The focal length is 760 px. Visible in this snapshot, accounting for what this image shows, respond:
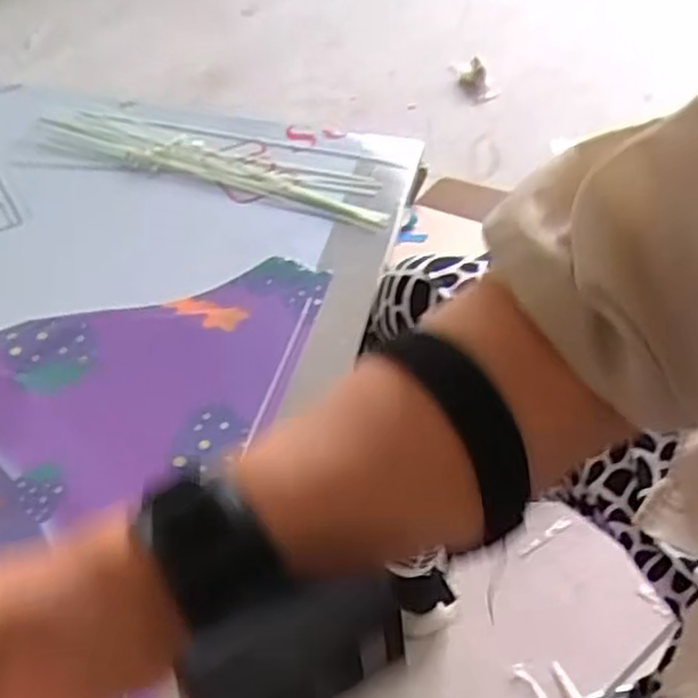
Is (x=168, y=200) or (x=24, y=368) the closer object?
(x=24, y=368)

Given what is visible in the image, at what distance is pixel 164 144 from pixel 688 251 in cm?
61.7

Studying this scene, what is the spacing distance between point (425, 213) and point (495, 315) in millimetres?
1131

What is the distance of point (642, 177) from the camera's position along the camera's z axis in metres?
0.249

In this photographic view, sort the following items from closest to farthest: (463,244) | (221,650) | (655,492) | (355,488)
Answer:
(221,650) → (355,488) → (655,492) → (463,244)

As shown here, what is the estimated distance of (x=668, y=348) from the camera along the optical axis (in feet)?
0.810

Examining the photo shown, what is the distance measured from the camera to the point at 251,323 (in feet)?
1.968

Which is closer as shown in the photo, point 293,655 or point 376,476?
point 293,655

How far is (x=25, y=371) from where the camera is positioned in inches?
21.77

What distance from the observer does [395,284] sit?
0.595 meters

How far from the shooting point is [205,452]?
1.684 ft

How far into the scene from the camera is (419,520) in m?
0.253

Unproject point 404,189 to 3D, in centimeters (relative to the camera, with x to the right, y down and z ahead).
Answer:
(5.0, -14.5, 71.1)

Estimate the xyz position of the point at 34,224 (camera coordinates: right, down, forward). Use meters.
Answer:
(-0.289, -0.114, 0.691)

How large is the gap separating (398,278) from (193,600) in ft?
1.324

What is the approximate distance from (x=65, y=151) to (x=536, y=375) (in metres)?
0.641

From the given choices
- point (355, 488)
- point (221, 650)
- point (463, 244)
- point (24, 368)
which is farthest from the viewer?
point (463, 244)

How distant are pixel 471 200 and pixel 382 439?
120.9 centimetres

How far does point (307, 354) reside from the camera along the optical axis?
58.1 centimetres

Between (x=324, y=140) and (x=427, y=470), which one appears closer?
(x=427, y=470)

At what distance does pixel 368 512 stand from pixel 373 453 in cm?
1.9

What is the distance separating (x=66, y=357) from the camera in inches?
22.25

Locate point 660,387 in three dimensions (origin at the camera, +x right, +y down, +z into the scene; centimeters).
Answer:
(10.1, 1.3, 25.2)
